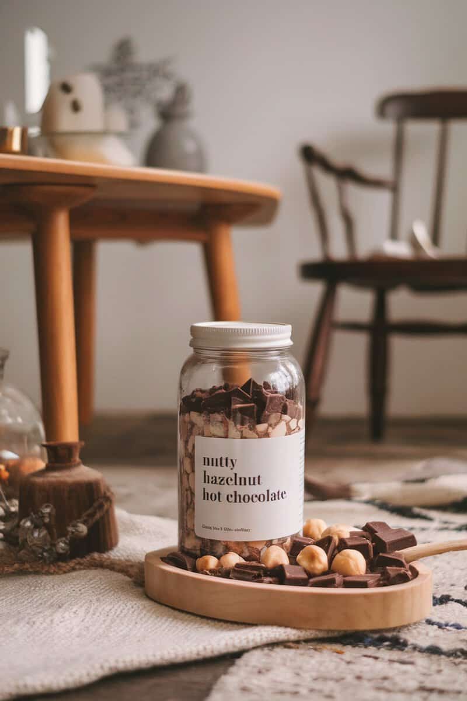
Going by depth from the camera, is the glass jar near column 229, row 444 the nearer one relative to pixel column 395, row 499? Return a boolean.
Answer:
True
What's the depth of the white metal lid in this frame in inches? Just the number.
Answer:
35.6
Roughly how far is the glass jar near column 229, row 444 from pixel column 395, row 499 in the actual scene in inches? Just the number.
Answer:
16.1
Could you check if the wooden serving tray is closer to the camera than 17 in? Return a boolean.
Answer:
False
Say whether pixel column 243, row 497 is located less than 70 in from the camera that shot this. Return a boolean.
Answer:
True
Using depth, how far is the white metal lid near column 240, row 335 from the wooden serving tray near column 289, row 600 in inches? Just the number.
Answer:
7.6
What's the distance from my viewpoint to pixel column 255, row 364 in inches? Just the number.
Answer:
36.6
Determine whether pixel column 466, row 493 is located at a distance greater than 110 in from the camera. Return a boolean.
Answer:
False
